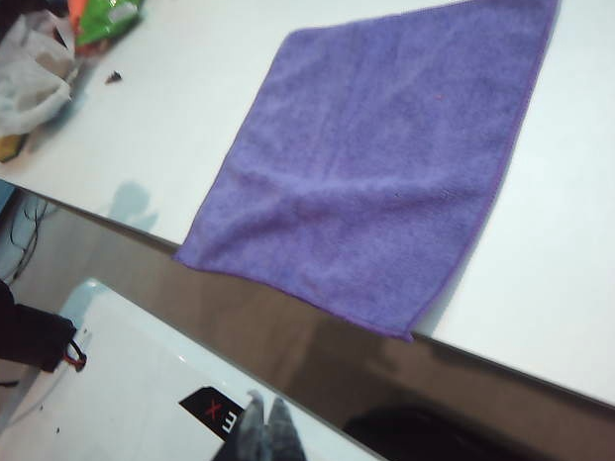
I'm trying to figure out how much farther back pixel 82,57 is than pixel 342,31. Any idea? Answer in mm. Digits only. 412
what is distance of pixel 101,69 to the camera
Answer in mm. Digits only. 837
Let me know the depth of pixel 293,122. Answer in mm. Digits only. 454
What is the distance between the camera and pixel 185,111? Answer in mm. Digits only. 593
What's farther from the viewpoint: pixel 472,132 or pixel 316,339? pixel 316,339
